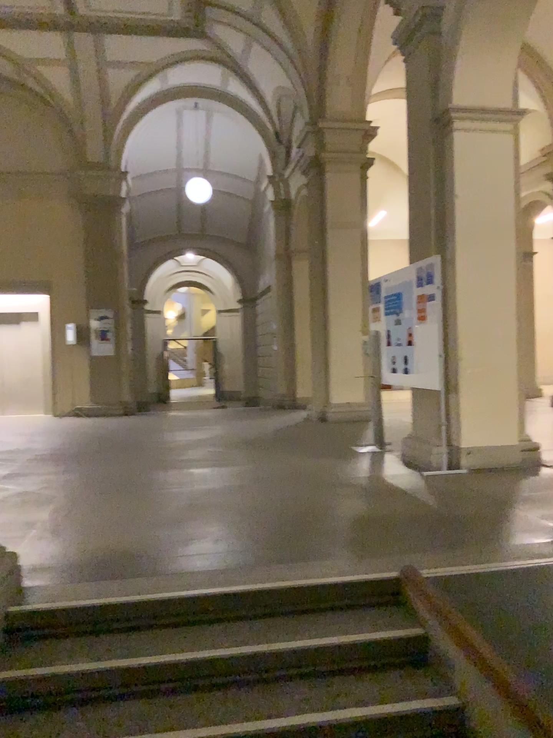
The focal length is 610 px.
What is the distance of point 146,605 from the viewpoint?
109 inches

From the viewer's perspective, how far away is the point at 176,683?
2.46 meters

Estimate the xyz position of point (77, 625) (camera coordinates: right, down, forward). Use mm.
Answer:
(-866, 1159, 2682)

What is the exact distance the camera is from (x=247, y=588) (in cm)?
284

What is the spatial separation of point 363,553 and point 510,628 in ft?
3.11

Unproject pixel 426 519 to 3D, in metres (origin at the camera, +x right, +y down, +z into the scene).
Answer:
(0.96, 1.01, 3.91)

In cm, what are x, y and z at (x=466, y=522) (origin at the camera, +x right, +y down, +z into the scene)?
(119, 100, 381)

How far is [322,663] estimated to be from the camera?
8.53 ft

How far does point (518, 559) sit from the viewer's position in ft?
10.2

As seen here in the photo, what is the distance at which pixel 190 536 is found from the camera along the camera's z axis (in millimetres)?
3650

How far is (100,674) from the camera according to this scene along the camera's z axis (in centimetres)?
244

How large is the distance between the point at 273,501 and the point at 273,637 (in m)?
1.82

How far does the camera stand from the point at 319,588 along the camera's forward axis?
2.91 metres

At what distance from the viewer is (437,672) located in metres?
2.52
